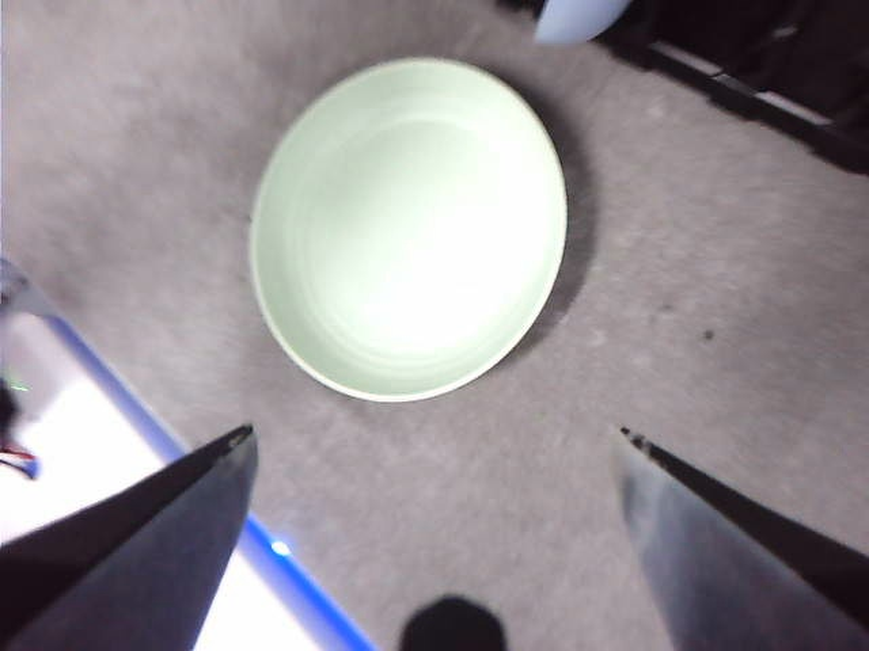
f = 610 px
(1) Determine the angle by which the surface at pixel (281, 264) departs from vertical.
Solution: 50 degrees
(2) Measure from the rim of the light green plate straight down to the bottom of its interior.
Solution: 2.6 cm
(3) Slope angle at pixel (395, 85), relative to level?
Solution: 35 degrees
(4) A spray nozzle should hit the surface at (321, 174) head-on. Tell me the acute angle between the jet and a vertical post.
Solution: 32 degrees
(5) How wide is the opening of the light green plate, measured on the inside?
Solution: 18.7 cm
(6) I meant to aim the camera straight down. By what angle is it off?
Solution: 22 degrees
